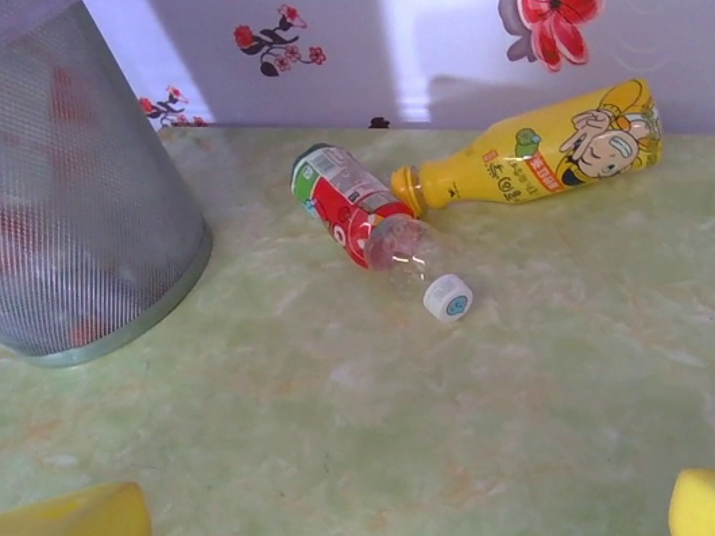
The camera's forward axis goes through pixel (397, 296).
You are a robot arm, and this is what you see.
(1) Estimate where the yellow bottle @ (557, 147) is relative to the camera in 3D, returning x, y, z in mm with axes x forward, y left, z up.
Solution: (389, -119, 110)
